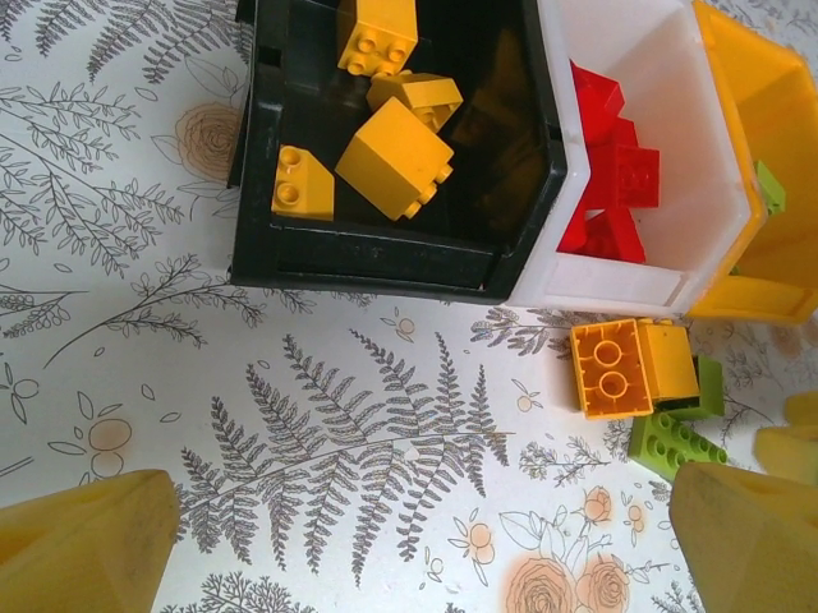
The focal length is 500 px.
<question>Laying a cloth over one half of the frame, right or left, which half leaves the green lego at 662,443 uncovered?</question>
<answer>left</answer>
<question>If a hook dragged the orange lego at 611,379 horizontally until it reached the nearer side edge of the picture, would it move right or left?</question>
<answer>right</answer>
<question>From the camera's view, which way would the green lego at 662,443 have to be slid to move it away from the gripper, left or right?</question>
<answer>right</answer>
